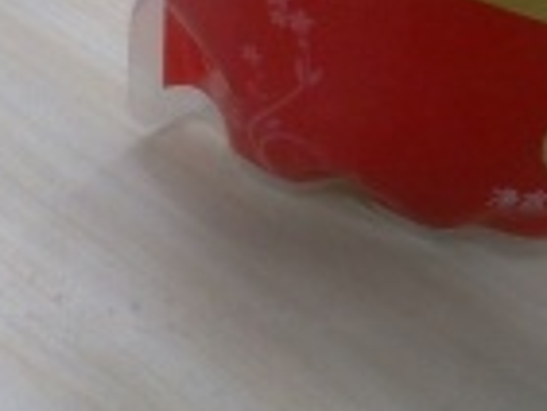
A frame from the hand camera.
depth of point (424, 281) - 16.7 centimeters
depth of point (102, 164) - 17.8 centimeters
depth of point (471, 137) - 13.8 centimeters
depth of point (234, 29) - 13.8 centimeters
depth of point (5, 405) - 14.2 centimeters
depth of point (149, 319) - 15.6 centimeters
